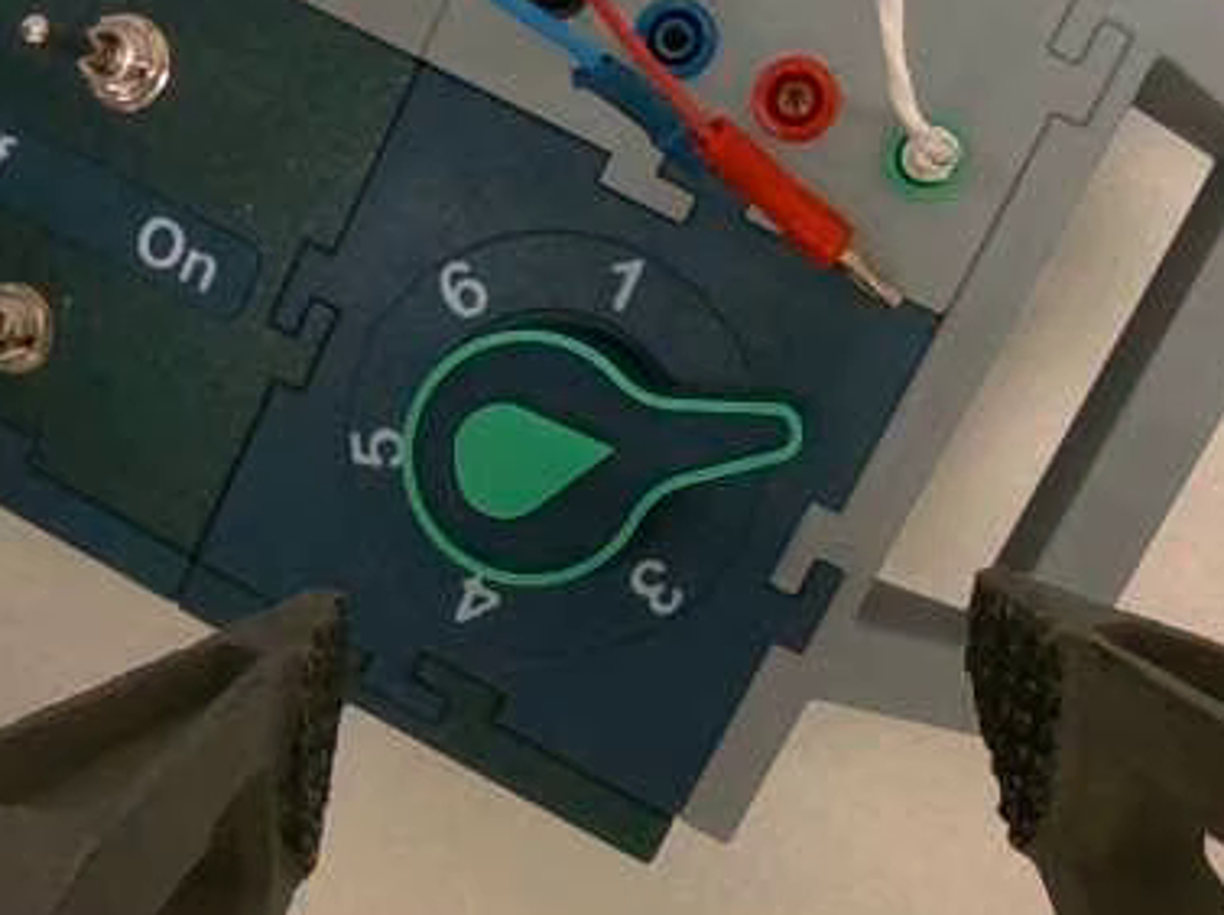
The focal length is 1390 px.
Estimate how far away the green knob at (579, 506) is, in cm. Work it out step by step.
Actual span ~ 3.5 cm
Edges: (554, 585), (622, 372)
Span in the image = sqrt((622 - 554)**2 + (585 - 372)**2) = 224 px
Distance from the camera = focal length * actual span / span in the image = 1390 * 3.5 / 224 = 21.7 cm
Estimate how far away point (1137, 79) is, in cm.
21.4
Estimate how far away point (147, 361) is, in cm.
24.7
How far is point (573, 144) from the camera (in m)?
0.231
